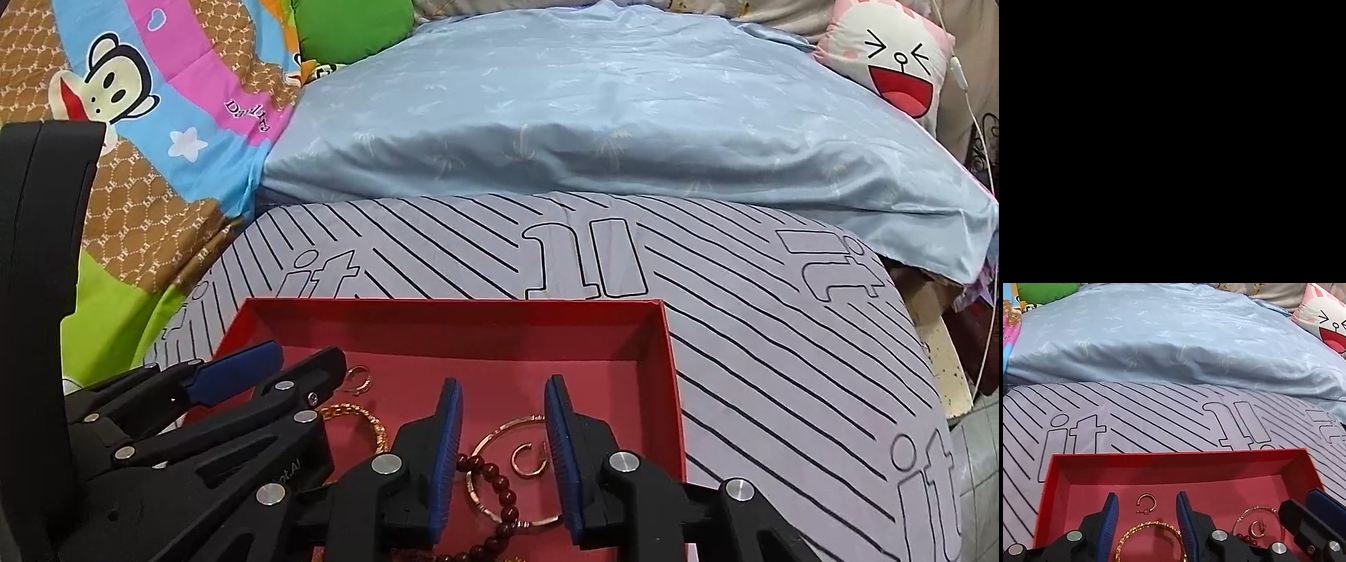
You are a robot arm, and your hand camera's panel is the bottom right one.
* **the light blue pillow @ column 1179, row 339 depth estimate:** 0.360 m
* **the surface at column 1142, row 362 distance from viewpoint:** 0.351 m
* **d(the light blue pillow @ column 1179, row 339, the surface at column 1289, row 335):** 0.484 m
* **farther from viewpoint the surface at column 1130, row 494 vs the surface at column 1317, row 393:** The surface at column 1317, row 393
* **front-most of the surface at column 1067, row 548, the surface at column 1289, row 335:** The surface at column 1067, row 548
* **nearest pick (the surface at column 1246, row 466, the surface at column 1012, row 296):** The surface at column 1246, row 466
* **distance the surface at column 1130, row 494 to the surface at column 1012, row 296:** 0.748 m
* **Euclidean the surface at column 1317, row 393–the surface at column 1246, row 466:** 0.391 m
